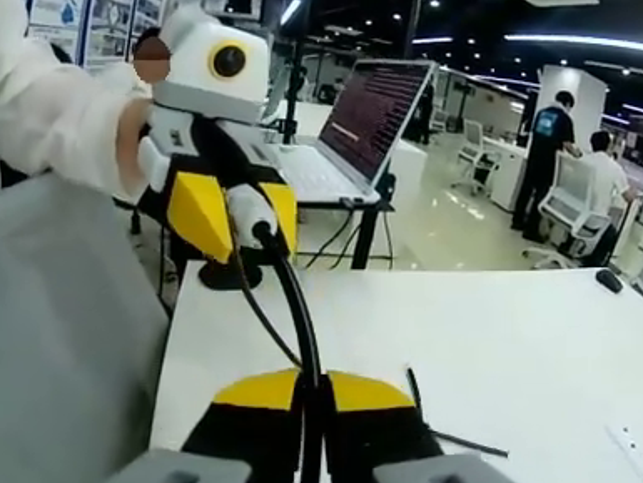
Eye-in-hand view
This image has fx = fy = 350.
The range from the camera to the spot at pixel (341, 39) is 4.29 m.
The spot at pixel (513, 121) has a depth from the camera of 4.99 m.
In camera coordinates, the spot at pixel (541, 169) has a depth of 2.83 m.
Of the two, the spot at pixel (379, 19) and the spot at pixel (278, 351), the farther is the spot at pixel (379, 19).
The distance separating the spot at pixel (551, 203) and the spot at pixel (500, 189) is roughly 1.49 m.
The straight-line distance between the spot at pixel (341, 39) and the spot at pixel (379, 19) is 0.61 m.
